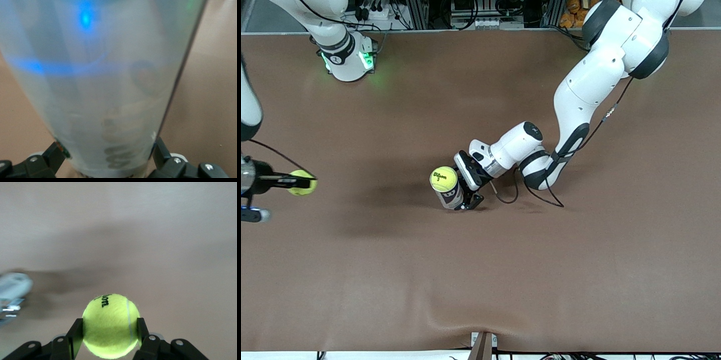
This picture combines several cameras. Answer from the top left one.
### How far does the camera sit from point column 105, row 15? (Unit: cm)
11.6

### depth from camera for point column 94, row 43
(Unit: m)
0.116

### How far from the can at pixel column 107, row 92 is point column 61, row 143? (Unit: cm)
6.6

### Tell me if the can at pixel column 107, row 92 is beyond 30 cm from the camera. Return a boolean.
false

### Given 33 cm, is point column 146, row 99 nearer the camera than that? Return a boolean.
true

